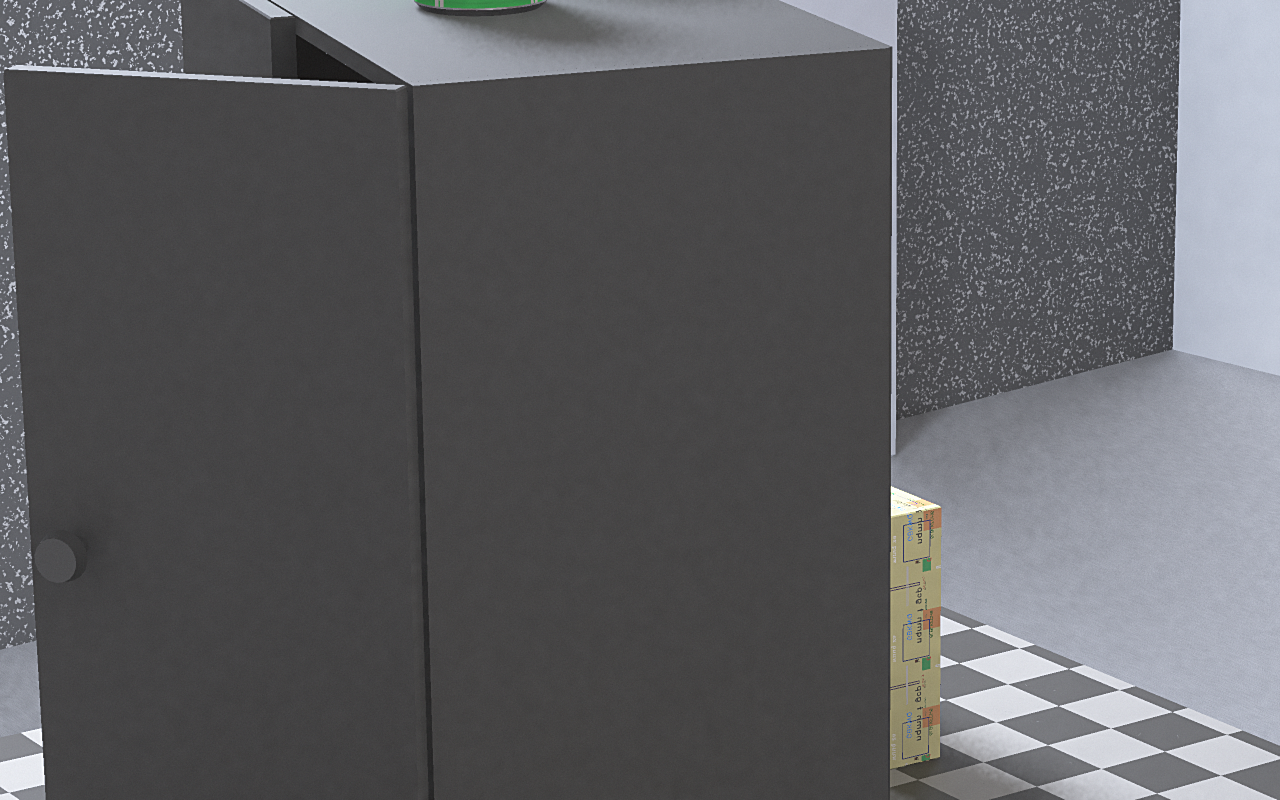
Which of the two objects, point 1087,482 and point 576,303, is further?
point 1087,482

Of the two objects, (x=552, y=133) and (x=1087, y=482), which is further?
(x=1087, y=482)

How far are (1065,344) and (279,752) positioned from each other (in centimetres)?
377.7

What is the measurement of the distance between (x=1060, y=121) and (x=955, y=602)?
1121 mm

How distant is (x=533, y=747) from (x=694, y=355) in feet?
0.73

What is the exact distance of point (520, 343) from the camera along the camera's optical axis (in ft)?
6.45

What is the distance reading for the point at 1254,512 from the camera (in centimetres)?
505.3

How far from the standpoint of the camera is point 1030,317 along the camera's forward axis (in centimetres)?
564.2

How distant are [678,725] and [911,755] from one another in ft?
1.27

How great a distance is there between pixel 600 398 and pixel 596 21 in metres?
0.23

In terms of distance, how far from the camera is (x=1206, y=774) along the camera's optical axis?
2.38 metres

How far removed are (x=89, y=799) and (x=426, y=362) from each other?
0.32 meters

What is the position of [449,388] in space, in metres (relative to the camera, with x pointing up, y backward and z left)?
(0.006, -1.958, 0.096)

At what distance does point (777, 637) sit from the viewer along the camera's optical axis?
2056 mm

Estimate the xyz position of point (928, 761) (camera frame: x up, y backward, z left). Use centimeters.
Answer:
(-22.4, -241.1, -17.9)

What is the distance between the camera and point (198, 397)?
198.5 centimetres

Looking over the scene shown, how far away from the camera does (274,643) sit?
200.8 centimetres

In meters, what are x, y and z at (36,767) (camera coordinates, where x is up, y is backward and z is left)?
(-0.229, -2.423, 0.376)

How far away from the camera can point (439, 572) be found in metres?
1.98

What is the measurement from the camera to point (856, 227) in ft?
6.60
